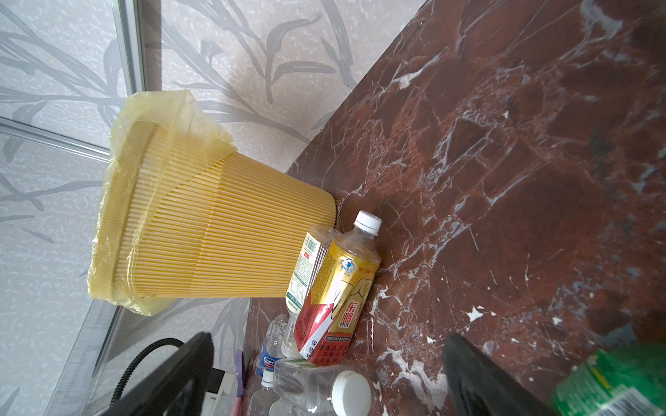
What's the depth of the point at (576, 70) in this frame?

Roughly 17.4 centimeters.

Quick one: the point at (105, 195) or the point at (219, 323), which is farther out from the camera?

The point at (219, 323), I'd say.

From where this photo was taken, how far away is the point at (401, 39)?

Approximately 37.0 centimeters.

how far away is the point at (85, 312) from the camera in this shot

62.1 centimeters or so.

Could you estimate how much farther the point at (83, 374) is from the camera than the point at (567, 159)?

The point at (83, 374) sits 41.6 centimeters further back.

